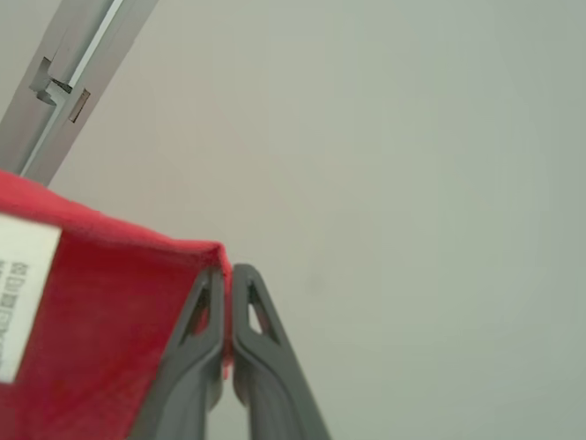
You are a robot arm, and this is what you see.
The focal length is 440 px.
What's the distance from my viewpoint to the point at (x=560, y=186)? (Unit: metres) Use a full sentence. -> The range from the camera to the point at (x=560, y=186) is 0.422m.
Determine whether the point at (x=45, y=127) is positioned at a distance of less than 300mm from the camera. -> no
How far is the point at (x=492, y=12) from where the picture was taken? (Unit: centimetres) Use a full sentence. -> The estimated depth of the point at (x=492, y=12) from the camera is 39.9cm.
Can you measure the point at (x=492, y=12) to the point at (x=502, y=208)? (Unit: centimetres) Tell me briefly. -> Straight-line distance, the point at (x=492, y=12) to the point at (x=502, y=208): 16.5cm.
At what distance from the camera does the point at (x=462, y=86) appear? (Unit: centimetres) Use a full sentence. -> The point at (x=462, y=86) lies at roughly 40.8cm from the camera.
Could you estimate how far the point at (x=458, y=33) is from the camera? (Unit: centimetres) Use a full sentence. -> The range from the camera to the point at (x=458, y=33) is 40.1cm.
